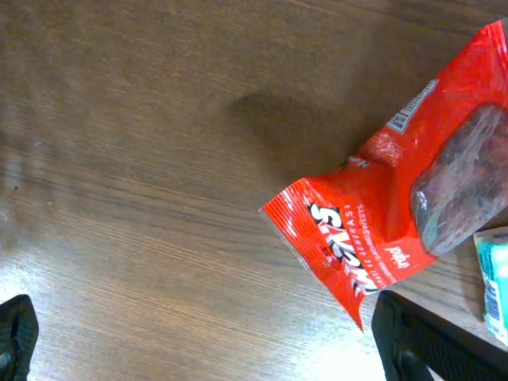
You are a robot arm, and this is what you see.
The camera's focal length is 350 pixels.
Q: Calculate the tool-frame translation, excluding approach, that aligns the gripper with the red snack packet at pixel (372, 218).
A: right 8.8 centimetres; down 2.0 centimetres
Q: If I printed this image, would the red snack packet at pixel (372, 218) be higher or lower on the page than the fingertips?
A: higher
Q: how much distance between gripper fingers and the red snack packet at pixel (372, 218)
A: 12.4 centimetres
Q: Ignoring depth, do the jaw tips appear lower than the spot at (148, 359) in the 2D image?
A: no
